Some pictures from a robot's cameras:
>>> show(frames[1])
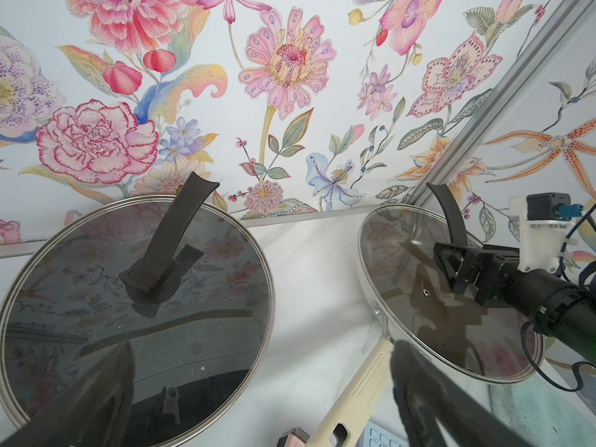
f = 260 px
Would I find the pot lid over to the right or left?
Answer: Right
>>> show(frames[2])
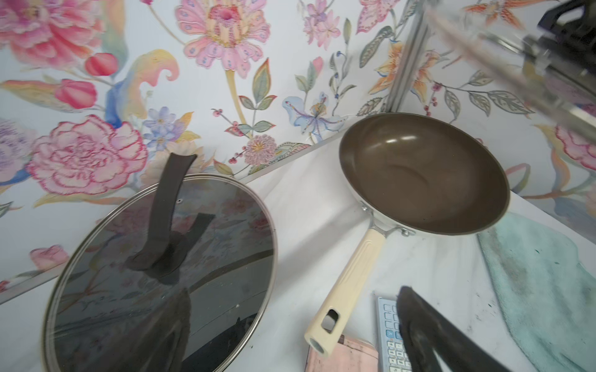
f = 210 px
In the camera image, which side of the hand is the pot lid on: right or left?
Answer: Left
